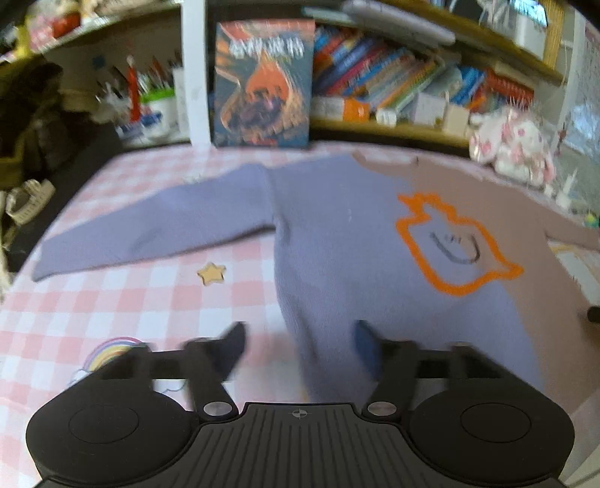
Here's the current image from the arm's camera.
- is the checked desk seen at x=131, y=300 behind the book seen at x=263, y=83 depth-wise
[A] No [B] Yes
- A
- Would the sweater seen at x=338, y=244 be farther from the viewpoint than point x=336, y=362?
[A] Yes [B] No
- A
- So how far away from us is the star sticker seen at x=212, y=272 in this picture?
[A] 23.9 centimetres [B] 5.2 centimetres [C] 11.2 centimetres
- A
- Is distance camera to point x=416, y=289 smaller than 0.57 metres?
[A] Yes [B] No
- A
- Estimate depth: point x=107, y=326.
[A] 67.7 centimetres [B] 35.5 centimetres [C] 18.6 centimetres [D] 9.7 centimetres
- C
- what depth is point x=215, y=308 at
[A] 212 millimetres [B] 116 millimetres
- A
